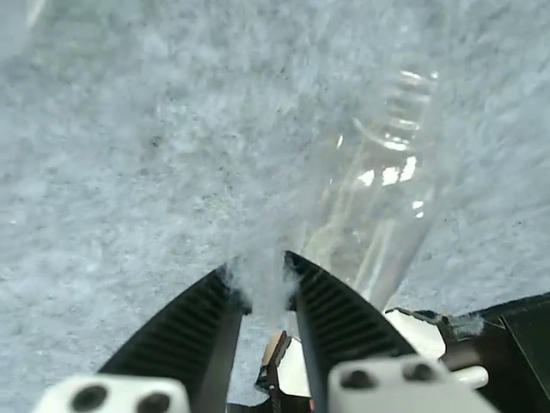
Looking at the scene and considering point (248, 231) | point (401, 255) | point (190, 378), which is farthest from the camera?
point (401, 255)

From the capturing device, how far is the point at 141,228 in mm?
147

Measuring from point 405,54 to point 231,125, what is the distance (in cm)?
5.4

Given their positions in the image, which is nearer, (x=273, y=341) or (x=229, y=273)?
(x=229, y=273)

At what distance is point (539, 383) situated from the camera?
0.235 meters

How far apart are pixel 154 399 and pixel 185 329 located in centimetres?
2.5

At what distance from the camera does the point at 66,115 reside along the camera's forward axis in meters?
0.109

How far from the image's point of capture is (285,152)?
129 mm

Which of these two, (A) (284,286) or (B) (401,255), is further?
(B) (401,255)

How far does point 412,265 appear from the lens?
193mm

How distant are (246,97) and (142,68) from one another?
29 millimetres

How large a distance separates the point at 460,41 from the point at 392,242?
0.091 meters

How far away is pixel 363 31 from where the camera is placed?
10.2cm

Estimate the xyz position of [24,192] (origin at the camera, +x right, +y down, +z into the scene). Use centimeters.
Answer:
(-8.2, -0.5, 12.6)

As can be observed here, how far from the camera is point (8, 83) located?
10.0 cm

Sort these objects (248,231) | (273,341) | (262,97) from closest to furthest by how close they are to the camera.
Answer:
(262,97) < (248,231) < (273,341)

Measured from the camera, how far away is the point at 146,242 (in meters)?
0.153

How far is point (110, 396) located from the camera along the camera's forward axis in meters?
0.072

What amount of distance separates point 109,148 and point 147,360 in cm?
6.5

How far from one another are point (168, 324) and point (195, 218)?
55 millimetres

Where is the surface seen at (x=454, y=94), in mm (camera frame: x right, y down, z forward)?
(55, -35, 121)

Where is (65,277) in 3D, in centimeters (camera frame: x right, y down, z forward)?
(-8.8, 2.9, 16.3)

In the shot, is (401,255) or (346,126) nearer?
(346,126)
